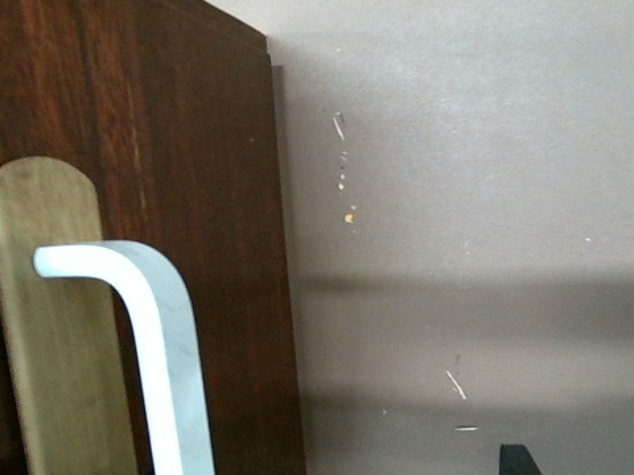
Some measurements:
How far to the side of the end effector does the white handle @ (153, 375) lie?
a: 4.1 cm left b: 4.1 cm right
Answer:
a
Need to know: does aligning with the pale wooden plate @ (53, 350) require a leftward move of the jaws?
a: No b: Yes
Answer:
b
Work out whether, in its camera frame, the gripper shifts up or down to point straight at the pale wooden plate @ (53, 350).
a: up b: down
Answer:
a
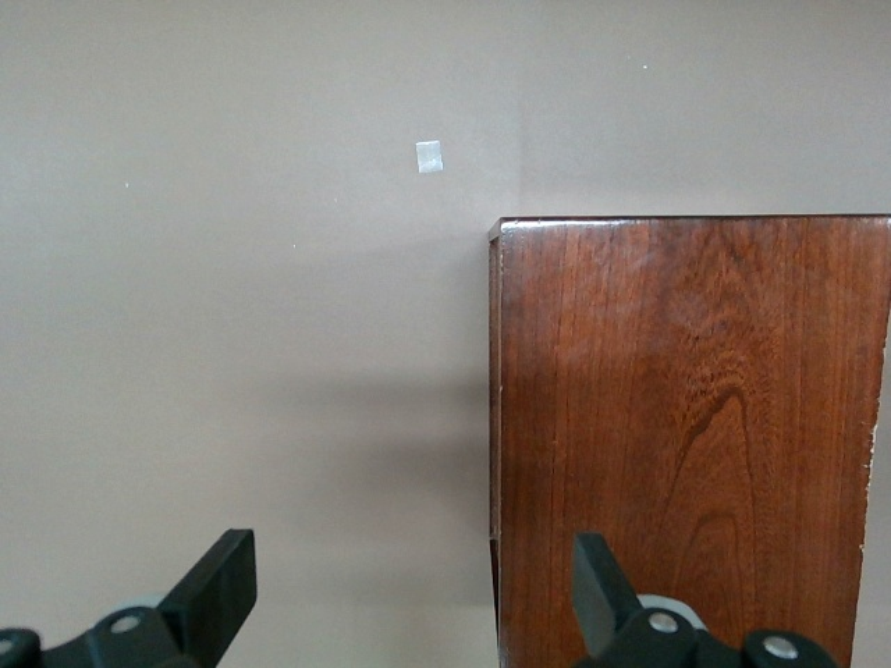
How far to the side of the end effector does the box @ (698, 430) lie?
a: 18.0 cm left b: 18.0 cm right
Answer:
b
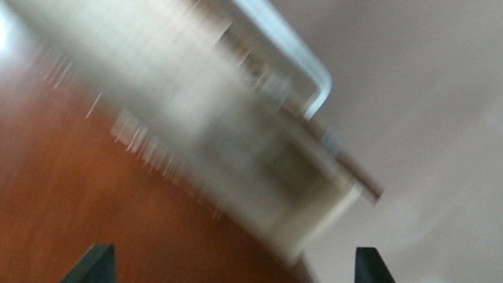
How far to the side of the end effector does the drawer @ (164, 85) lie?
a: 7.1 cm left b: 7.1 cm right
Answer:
a
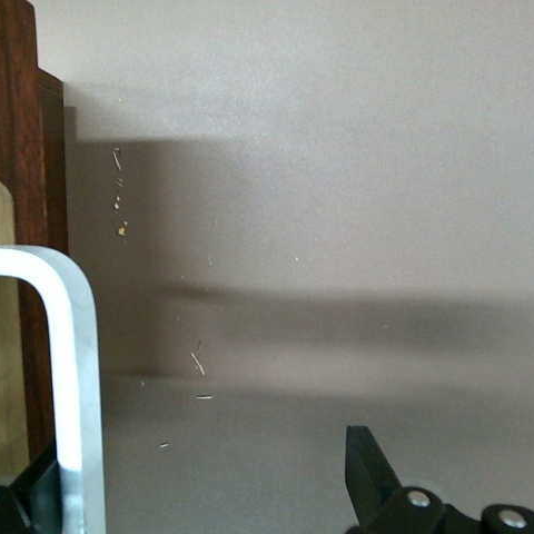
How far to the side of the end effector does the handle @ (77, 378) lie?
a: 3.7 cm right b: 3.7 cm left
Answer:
b
